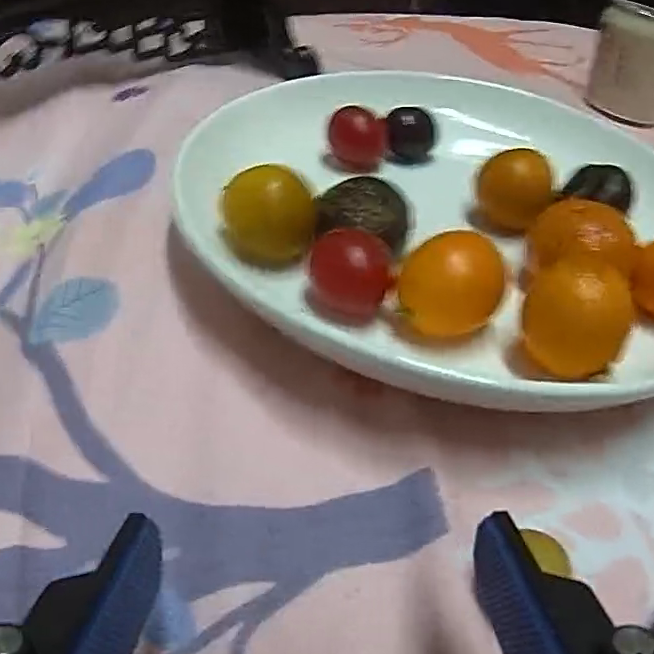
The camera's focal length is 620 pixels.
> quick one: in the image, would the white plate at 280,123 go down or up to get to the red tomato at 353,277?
down
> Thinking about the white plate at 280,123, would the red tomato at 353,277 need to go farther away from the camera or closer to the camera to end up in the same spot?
farther
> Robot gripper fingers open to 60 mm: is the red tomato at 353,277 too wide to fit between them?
no
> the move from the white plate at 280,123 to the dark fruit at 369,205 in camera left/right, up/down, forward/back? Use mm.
39 mm to the right, 64 mm down and 72 mm back
